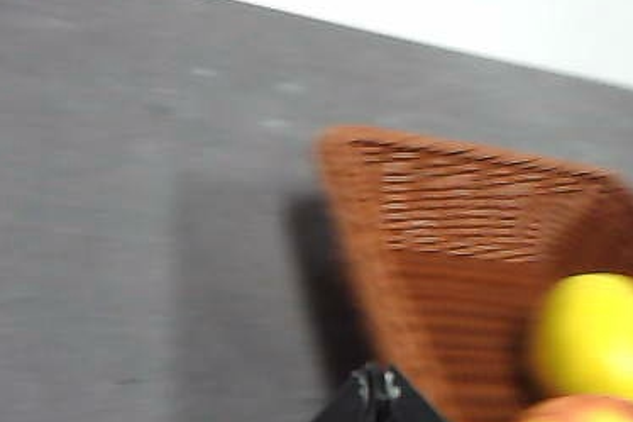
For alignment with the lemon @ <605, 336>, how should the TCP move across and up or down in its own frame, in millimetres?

Move the gripper 90 millimetres right and 73 millimetres down.

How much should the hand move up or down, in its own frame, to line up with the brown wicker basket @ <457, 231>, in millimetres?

The gripper should go 75 millimetres down.

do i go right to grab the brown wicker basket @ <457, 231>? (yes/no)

Yes.

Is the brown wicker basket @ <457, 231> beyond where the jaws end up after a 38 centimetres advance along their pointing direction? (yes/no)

No.

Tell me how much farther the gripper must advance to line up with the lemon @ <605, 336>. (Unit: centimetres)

Around 15.8 centimetres to go.

